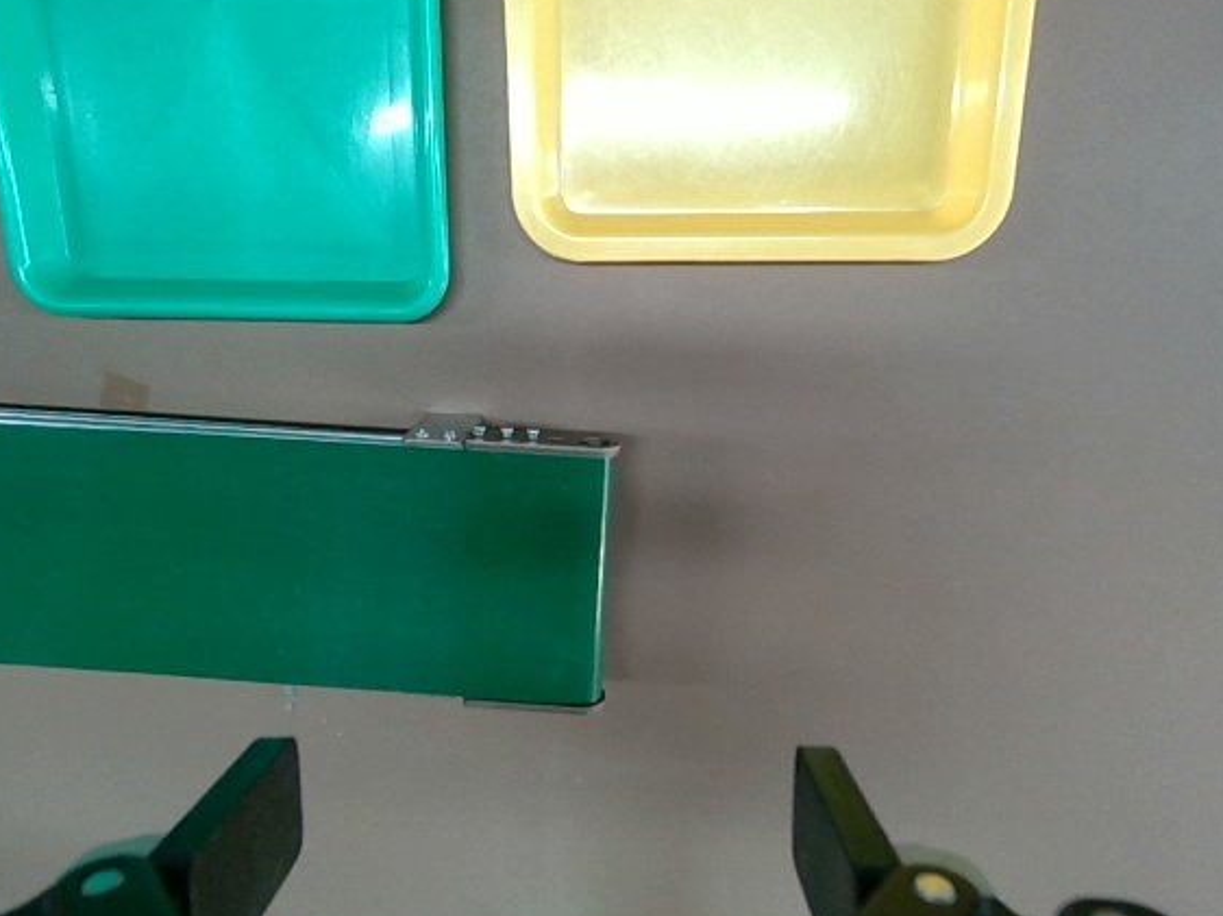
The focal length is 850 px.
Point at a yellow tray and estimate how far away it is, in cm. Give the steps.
Pixel: (771, 96)
Edges: (510, 96), (1021, 96)
Apparent size = 1021 − 510 = 511 px
Actual size ≈ 26.4 cm
Distance = focal length × actual size ÷ apparent size = 850 × 26.4 ÷ 511 = 43.9 cm
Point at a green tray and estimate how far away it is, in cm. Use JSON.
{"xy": [209, 105], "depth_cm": 47.0}
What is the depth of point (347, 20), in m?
0.455
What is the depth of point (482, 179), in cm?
47.6
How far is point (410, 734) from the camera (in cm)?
58.0
